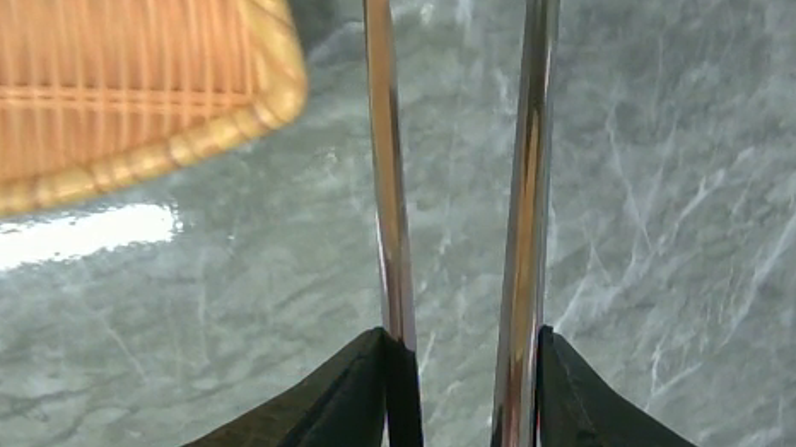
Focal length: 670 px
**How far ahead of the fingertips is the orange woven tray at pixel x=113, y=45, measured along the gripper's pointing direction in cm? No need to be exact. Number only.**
9

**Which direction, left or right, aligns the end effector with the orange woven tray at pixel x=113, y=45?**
left

